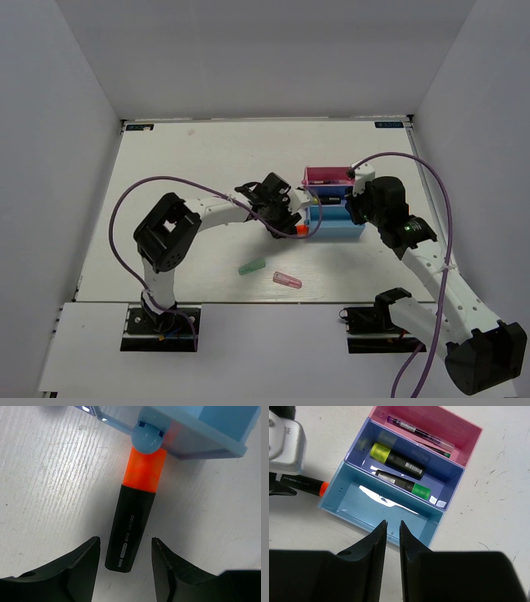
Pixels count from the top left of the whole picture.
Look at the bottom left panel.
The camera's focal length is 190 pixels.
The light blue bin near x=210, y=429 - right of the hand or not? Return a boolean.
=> True
